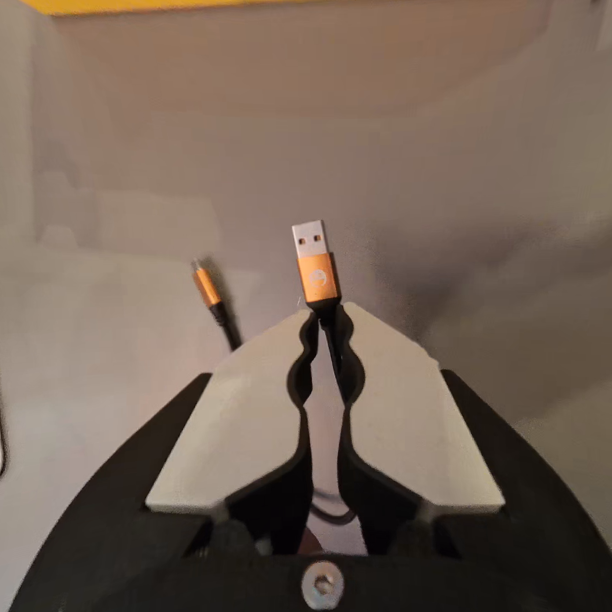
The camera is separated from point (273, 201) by 19.5 cm.
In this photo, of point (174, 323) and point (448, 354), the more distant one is point (174, 323).
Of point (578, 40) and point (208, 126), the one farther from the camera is point (208, 126).
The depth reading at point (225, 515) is 5.9 cm.
